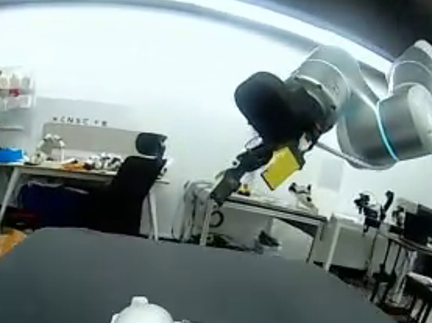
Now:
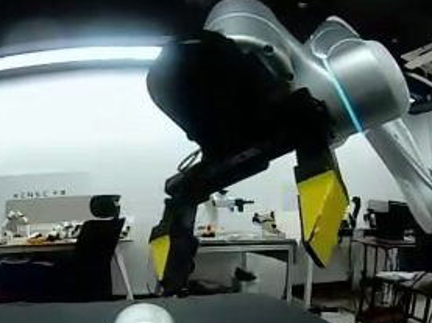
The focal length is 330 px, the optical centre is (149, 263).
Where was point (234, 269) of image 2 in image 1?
[259, 232]
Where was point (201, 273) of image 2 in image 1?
[226, 229]
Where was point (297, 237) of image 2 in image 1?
[328, 216]
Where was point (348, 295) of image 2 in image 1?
[360, 284]
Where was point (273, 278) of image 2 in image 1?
[296, 249]
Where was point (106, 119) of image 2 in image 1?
[161, 59]
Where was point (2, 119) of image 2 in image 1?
[53, 41]
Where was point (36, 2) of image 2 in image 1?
out of view
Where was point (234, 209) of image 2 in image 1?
hidden
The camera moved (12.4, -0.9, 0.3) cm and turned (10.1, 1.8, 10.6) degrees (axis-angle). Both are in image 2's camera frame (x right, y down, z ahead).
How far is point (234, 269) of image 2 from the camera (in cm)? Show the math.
Match in image 1: (259, 232)
Lens distortion: too large to triangulate
Estimated depth ≈ 320.3 cm
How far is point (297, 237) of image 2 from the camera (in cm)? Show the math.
Match in image 1: (328, 216)
Lens distortion: too large to triangulate
Estimated depth ≈ 265.2 cm
